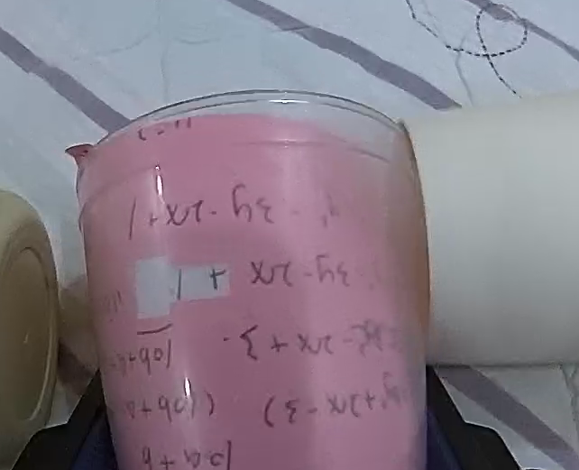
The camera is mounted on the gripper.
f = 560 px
[request] Tell me the distance between the pink cup at [261, 314] and the bed at [275, 3].
a. 10.9 in
b. 5.7 in
[reply] b
[request] Camera-wise, the bed at [275, 3] or the spot at [188, 319], which is closer?
a. the spot at [188, 319]
b. the bed at [275, 3]
[reply] a
[request] How far away does the pink cup at [261, 314] sit from the point where this was shot?
a. 3.1 in
b. 1.5 in
[reply] a
[request] Is the spot at [102, 81] nearer to the point the photo was taken from than the spot at [41, 272]?
a. No
b. Yes
[reply] a
[request] How far away from the viewer does the spot at [444, 49] sit?
a. 7.1 in
b. 13.0 in
[reply] a
[request] How far off is the spot at [57, 374] from whoever took this picture?
a. 5.0 in
b. 1.1 in
c. 1.8 in
d. 3.0 in
[reply] a
